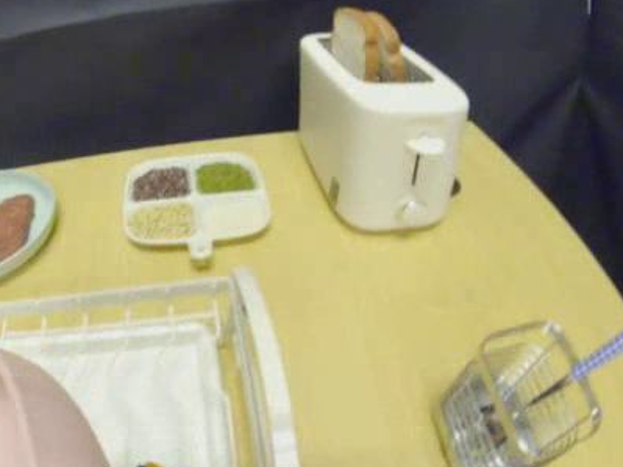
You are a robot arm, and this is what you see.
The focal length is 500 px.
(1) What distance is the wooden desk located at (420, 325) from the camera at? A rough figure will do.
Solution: The camera is 46 centimetres from the wooden desk located at (420, 325).
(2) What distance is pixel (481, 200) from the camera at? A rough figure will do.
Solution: The camera is 64 centimetres from pixel (481, 200).
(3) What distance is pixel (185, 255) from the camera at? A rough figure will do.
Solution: The camera is 51 centimetres from pixel (185, 255).
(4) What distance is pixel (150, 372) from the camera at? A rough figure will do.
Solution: The camera is 38 centimetres from pixel (150, 372).
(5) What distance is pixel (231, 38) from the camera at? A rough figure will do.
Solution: The camera is 69 centimetres from pixel (231, 38).
